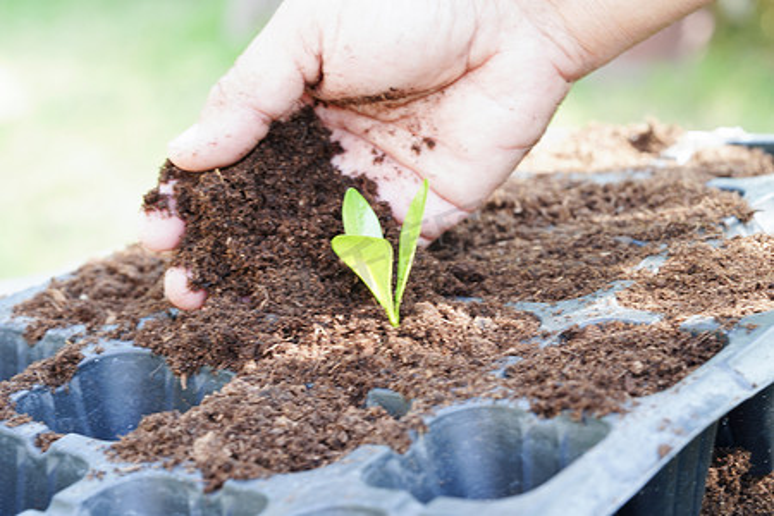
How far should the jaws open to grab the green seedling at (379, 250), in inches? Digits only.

0.9

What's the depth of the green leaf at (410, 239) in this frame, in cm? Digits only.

37.1

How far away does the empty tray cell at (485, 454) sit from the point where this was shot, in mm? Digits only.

325

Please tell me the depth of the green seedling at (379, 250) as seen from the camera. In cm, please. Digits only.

35.8

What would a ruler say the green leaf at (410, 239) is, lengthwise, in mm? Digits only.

39

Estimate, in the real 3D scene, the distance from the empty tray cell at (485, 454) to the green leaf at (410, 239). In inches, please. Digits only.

3.0

